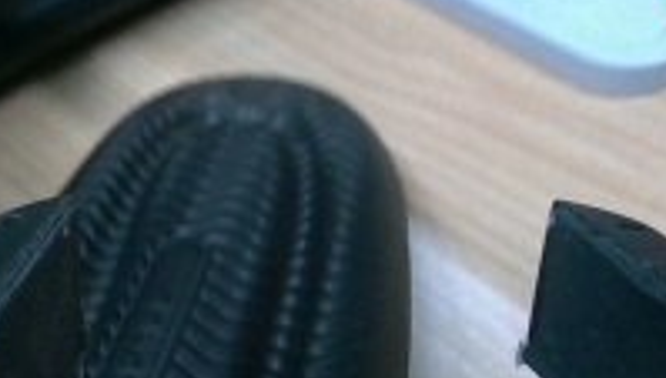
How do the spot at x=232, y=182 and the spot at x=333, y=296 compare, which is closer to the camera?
The spot at x=333, y=296.

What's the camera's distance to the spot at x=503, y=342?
7.4 inches.

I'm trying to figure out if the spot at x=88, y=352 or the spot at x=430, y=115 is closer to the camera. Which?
The spot at x=88, y=352.

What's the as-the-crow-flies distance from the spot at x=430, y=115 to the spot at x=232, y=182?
3.1 inches.

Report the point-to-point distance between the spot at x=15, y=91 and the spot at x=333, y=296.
6.5 inches.

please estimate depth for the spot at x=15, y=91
10.2 inches.

